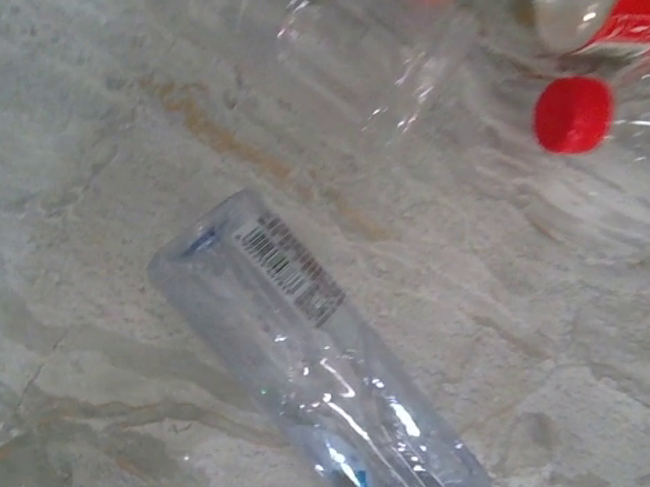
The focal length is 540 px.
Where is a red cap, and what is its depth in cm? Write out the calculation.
Pixel: (574, 108)
Endpoints: (534, 114), (612, 114)
Span in pixels = 612 − 534 = 78 px
Actual span ≈ 3.2 cm
Depth = focal length × actual span ÷ span in pixels = 540 × 3.2 ÷ 78 = 22.2 cm
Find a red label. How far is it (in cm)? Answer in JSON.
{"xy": [647, 21], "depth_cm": 22.9}
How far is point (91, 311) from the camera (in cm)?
22.2
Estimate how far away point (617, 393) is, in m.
0.284
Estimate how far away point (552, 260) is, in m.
0.274
